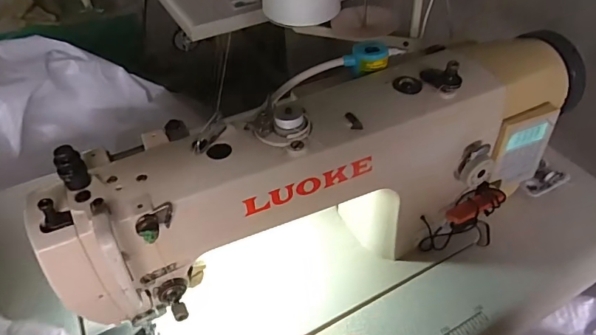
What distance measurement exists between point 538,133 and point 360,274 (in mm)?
274

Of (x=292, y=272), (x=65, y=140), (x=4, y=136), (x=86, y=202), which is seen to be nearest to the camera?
(x=86, y=202)

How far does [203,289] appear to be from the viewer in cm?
55.7

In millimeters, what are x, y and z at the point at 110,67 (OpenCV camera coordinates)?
(-486, -262, 1205)

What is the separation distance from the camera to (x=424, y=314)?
52.1 centimetres

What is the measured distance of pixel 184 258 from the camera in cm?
39.7

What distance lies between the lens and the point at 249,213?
15.42 inches

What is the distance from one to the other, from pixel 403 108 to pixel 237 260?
0.967 feet

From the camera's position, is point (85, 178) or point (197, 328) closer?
point (85, 178)

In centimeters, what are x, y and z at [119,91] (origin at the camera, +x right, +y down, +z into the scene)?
(-46.2, -20.0, 120.3)

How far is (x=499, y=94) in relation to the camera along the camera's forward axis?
0.469 metres

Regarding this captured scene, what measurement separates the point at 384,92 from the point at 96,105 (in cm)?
97.8

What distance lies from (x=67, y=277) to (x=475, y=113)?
0.399m

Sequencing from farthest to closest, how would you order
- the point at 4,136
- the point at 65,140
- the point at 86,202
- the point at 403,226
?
1. the point at 65,140
2. the point at 4,136
3. the point at 403,226
4. the point at 86,202

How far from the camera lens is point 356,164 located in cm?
41.9

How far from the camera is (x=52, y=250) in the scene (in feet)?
1.110

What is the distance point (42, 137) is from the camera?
108.2 cm

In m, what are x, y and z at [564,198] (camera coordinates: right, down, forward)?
(0.376, 0.043, 0.615)

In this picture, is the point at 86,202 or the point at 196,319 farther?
the point at 196,319

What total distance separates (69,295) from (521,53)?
1.816 ft

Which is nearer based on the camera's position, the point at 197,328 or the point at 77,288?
the point at 77,288

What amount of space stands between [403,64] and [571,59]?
0.204m

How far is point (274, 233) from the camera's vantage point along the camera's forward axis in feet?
2.022
